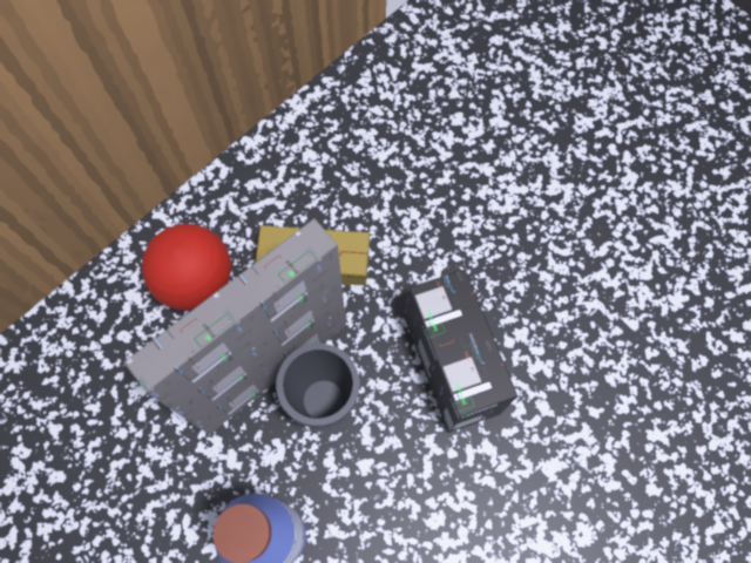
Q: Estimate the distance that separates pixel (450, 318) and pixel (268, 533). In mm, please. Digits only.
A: 191
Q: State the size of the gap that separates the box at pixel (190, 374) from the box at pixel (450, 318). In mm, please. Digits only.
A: 46
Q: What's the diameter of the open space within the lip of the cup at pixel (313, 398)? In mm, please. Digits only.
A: 48
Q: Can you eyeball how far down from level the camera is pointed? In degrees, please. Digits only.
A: 71
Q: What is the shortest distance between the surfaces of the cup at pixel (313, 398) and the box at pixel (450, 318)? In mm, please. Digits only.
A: 52
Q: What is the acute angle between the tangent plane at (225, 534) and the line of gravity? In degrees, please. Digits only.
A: 90
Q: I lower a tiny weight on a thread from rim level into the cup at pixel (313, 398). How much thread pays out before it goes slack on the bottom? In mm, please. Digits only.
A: 62
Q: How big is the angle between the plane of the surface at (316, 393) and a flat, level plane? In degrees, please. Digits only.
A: 0
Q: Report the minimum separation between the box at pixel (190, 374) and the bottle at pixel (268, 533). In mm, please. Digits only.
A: 65
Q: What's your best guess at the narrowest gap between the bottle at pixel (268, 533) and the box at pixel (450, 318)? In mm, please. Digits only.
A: 124
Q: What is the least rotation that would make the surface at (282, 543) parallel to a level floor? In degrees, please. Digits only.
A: 70
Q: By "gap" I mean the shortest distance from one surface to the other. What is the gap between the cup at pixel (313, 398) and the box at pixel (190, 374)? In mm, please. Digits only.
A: 7
